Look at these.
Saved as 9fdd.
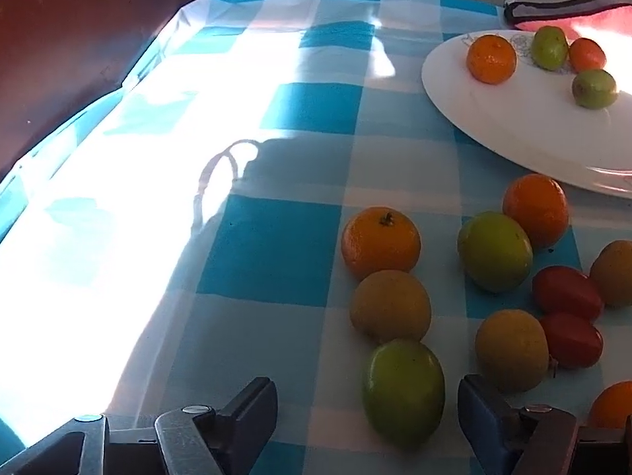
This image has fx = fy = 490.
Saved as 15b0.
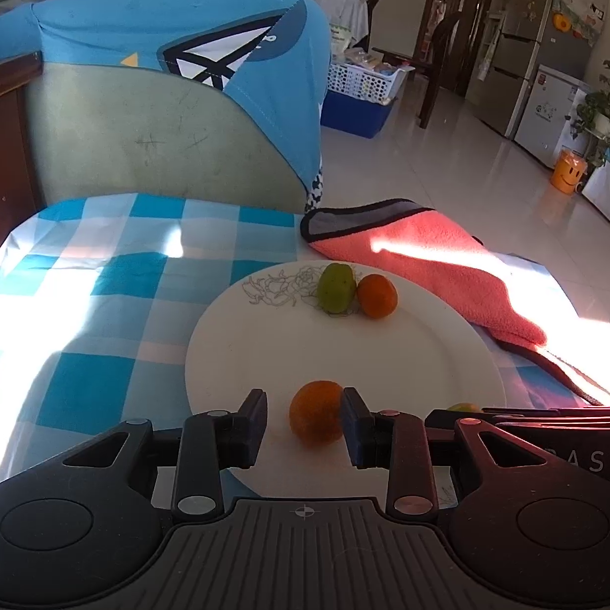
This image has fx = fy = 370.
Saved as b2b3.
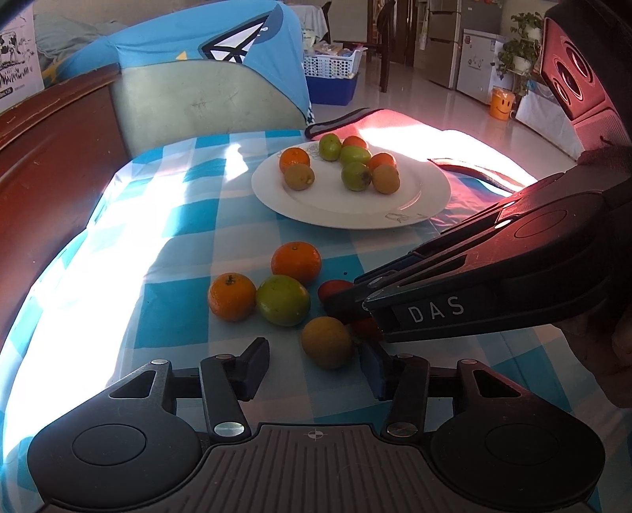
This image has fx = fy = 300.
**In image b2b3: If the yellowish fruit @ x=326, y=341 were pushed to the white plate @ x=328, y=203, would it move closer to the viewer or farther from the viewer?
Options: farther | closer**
farther

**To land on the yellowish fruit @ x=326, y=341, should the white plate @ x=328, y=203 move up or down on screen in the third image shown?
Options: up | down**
down

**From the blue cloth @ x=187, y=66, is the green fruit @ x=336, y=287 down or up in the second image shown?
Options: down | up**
down

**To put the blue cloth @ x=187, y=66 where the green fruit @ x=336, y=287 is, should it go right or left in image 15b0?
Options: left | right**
right

